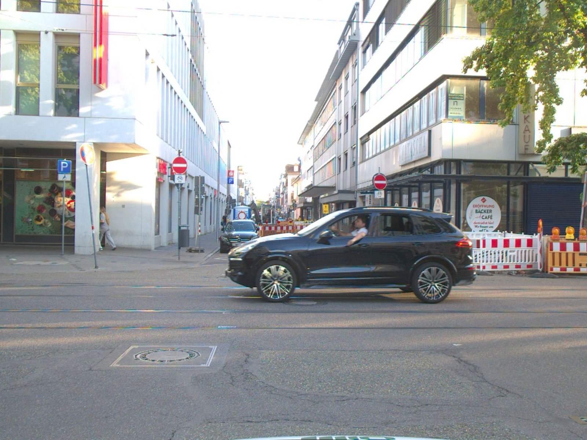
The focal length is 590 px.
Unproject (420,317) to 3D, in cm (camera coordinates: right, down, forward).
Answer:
(199, 146, 923)

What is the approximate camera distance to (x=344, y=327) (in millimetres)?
8331

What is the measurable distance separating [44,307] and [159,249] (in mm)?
15285

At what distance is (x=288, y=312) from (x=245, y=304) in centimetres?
112

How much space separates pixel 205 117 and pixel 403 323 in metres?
40.7

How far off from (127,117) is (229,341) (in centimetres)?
1563

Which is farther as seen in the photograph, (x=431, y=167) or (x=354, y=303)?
(x=431, y=167)

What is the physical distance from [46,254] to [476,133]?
1618 cm

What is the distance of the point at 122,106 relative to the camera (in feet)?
69.8

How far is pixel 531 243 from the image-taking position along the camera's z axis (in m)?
17.8

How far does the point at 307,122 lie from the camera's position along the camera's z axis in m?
79.5

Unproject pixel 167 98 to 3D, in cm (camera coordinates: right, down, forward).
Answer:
(-604, -556, 2863)

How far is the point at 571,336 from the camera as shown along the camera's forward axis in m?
7.78

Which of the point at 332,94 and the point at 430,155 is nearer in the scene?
the point at 430,155

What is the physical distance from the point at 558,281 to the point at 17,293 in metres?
12.5

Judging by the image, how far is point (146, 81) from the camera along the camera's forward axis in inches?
934

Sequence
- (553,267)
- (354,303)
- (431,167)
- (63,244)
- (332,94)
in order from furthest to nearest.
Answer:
(332,94) > (63,244) > (431,167) > (553,267) > (354,303)

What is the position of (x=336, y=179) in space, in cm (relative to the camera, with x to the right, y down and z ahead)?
(398, -353, 5401)

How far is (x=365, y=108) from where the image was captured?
4103 centimetres

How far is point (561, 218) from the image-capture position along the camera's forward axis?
908 inches

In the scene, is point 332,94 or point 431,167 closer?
point 431,167

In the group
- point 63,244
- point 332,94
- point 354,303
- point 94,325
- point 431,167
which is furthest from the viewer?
point 332,94

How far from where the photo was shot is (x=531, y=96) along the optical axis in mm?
17842
